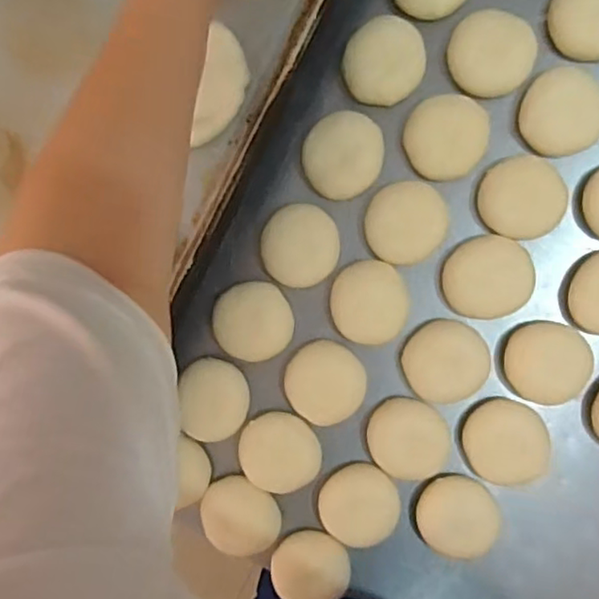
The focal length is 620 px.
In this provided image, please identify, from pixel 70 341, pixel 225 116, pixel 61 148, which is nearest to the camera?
pixel 70 341

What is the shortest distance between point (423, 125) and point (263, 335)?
213 mm

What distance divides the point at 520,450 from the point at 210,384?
0.26 meters

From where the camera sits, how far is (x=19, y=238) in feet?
0.98

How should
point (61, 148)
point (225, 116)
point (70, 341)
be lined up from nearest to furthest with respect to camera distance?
point (70, 341)
point (61, 148)
point (225, 116)

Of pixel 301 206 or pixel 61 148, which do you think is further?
pixel 301 206

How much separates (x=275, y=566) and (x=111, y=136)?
378 millimetres

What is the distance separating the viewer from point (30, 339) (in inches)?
9.85

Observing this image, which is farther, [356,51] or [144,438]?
[356,51]

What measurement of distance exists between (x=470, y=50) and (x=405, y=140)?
8.3 cm

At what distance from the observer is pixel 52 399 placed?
233 mm

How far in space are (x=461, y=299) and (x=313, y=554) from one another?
9.61 inches

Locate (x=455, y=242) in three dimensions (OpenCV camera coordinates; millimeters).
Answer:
(129, -47, 514)

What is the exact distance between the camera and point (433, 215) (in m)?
0.51

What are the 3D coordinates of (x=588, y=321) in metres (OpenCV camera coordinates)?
(0.232, 0.018, 0.499)

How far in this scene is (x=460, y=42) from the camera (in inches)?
19.12

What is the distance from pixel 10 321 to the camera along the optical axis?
0.842ft

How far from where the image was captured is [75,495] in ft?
0.68

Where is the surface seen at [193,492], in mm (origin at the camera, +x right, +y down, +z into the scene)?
(-90, 164, 529)

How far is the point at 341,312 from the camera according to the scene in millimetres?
518

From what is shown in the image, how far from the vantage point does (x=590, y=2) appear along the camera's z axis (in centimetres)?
47.8

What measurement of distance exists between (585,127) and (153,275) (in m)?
0.36

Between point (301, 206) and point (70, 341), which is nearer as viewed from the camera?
point (70, 341)
